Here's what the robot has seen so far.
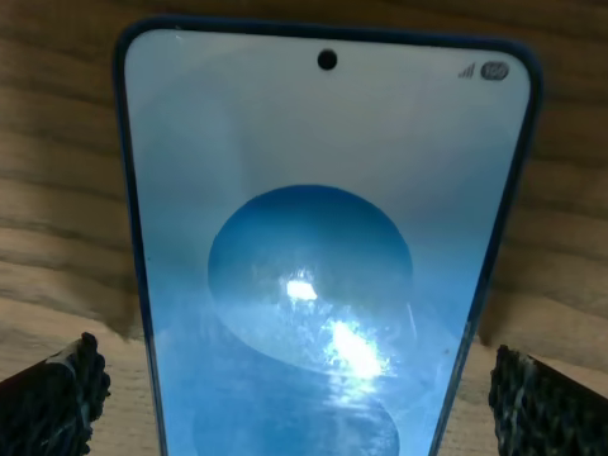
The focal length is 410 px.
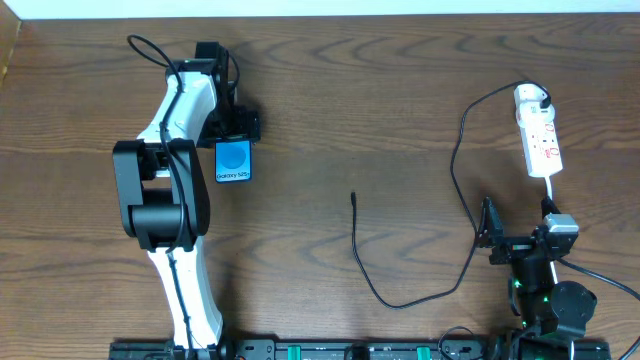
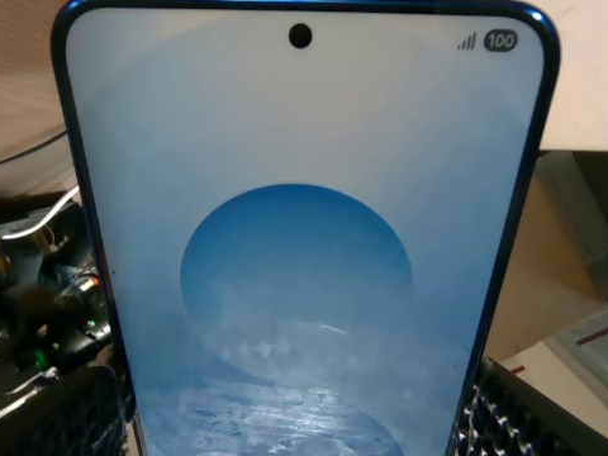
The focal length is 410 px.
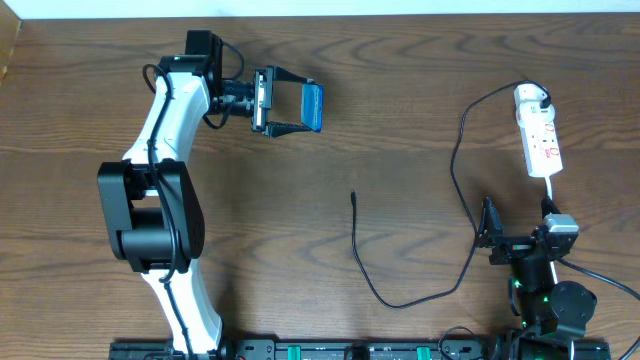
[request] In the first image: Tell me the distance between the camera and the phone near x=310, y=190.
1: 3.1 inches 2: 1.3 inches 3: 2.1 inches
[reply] 1: 3.1 inches
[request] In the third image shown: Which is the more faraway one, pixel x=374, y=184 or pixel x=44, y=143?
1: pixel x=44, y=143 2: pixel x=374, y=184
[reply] 1: pixel x=44, y=143
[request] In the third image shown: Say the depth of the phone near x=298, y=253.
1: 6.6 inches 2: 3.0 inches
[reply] 2: 3.0 inches
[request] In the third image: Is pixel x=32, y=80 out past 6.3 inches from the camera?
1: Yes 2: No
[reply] 1: Yes
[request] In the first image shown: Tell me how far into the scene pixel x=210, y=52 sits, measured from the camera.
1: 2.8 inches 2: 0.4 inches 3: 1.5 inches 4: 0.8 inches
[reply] 1: 2.8 inches
